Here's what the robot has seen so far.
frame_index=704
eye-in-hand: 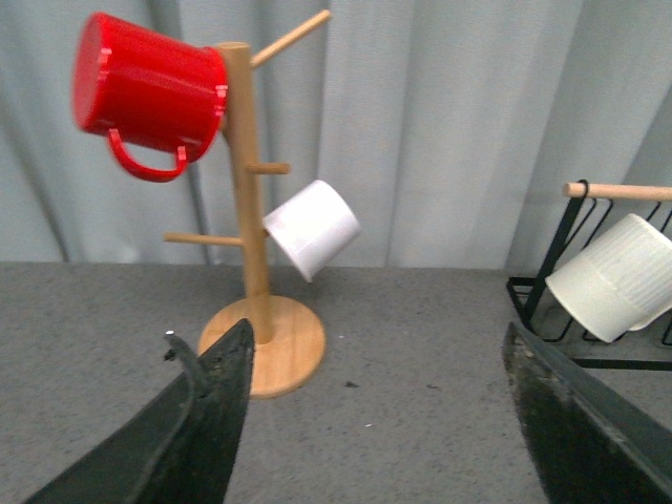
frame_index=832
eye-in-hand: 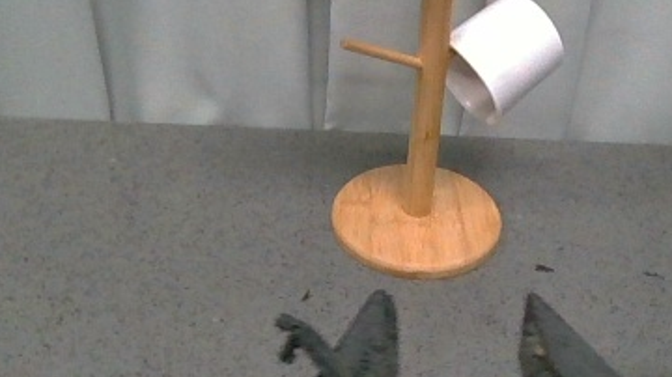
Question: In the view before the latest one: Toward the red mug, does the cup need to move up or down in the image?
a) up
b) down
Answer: a

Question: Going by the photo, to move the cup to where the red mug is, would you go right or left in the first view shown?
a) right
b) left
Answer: b

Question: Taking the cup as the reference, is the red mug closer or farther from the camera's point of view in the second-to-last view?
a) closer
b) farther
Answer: a

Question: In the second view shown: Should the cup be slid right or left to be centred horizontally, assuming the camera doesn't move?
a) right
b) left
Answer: b

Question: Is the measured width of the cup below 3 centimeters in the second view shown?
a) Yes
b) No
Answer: b

